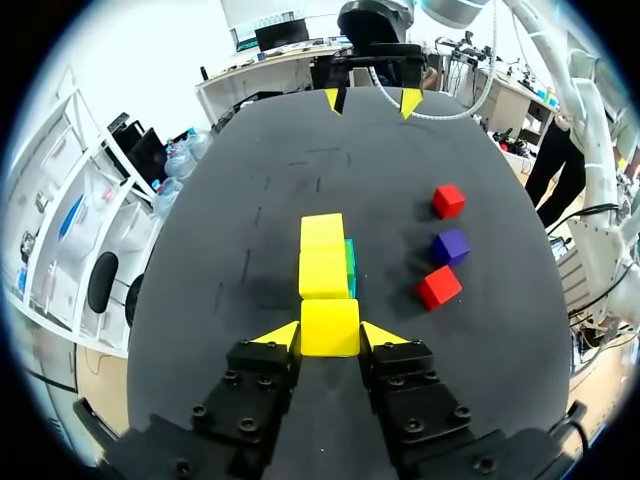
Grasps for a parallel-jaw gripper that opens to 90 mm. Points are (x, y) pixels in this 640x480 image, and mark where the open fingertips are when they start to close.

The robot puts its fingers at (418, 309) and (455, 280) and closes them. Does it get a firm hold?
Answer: Yes

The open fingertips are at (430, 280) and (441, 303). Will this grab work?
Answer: No

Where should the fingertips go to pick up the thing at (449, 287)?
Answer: [[426, 266], [445, 318]]

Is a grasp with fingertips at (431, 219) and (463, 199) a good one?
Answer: Yes

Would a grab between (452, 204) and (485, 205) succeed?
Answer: No

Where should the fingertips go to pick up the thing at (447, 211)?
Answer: [[418, 206], [471, 206]]

